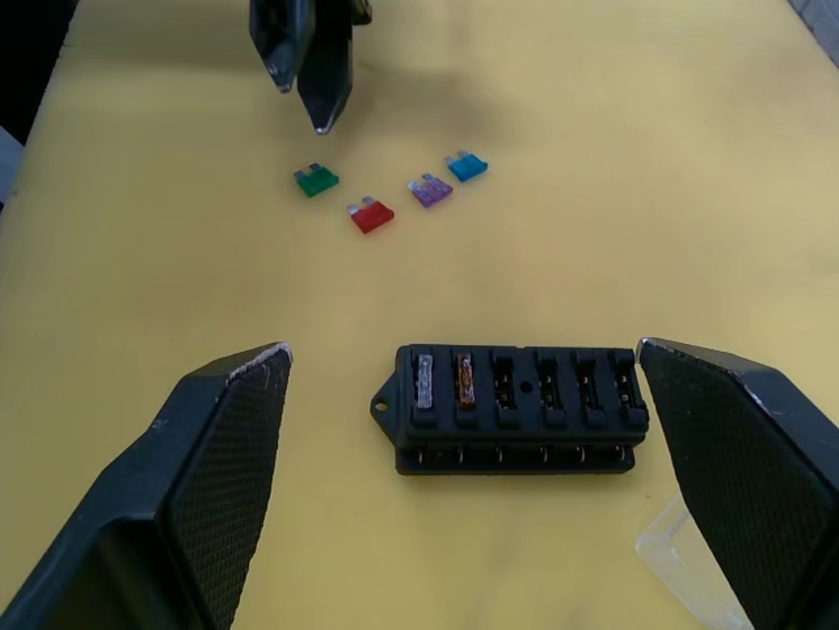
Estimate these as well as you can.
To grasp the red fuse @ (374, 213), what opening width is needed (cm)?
1.7

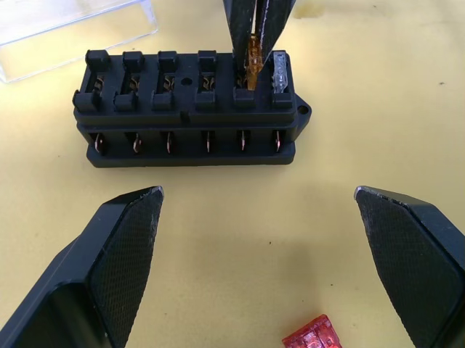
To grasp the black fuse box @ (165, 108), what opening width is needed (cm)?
4.7

